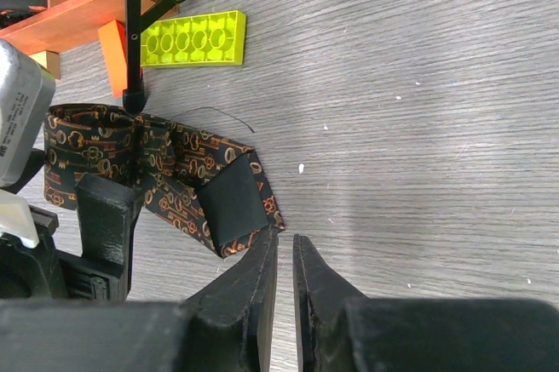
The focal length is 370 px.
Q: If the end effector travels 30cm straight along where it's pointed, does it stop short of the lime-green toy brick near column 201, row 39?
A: Nope
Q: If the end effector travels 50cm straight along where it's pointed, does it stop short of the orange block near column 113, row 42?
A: Nope
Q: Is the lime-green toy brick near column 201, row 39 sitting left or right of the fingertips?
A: Left
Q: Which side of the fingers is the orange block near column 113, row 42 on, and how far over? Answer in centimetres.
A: Left 13.7cm
